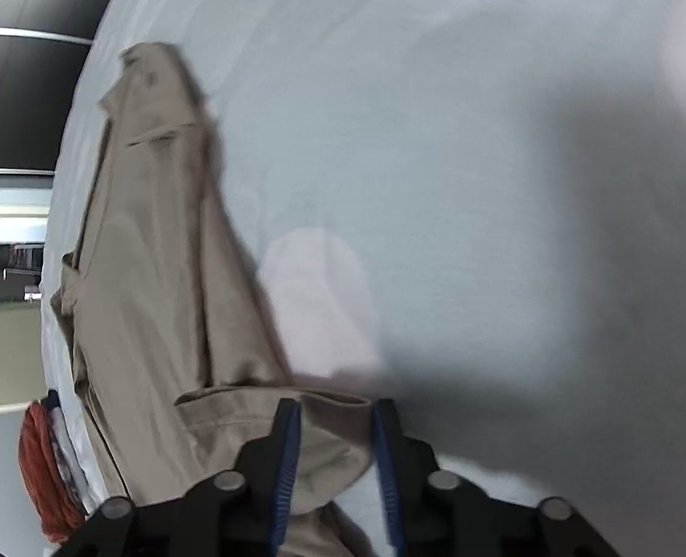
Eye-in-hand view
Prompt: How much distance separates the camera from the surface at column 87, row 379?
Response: 38.7 cm

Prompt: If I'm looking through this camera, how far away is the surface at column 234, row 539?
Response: 5.7 cm

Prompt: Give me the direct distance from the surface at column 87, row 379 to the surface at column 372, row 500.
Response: 42.6 cm

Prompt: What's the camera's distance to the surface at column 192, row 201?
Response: 19.0 cm

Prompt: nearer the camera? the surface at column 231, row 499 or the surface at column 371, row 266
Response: The surface at column 231, row 499

